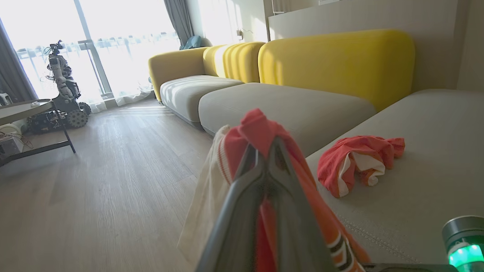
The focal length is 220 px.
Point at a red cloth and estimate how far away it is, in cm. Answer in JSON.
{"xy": [362, 154], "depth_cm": 47.8}
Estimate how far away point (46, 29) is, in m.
2.748
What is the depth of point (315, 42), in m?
1.429
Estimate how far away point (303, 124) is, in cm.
92.2
